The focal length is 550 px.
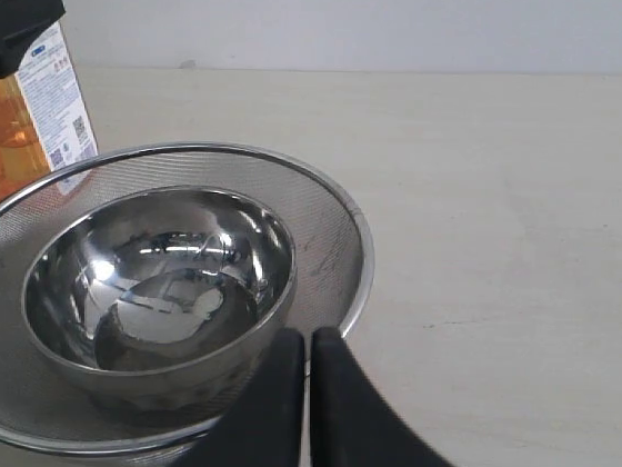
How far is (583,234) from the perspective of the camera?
1.329 ft

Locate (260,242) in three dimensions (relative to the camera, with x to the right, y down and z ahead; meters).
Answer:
(-0.029, 0.005, 0.318)

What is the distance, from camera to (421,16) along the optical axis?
0.60 m

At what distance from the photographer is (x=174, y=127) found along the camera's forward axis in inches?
22.07

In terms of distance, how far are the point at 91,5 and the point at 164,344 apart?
0.51 metres

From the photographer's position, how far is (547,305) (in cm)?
35.1

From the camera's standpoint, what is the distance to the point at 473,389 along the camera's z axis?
30.3cm

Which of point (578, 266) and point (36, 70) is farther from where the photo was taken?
point (578, 266)

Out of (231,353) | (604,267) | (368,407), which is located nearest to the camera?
(368,407)

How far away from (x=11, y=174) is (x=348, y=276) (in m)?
0.23

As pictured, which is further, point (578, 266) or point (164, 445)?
point (578, 266)

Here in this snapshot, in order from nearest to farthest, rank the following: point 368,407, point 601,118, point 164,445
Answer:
1. point 368,407
2. point 164,445
3. point 601,118

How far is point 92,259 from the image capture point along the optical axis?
0.32m

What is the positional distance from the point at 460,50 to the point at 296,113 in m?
0.21

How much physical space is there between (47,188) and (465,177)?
1.059ft

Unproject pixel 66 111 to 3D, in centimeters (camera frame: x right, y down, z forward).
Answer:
(-16.3, -8.1, 36.6)

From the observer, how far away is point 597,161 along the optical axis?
0.48m

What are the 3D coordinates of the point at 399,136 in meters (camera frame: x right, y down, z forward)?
(0.086, -0.094, 0.529)

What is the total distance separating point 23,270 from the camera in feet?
1.08

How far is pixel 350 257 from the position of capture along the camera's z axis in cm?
28.7

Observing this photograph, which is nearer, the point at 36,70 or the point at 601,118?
the point at 36,70

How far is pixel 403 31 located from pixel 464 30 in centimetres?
6.6

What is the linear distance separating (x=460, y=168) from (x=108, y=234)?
30.1 centimetres
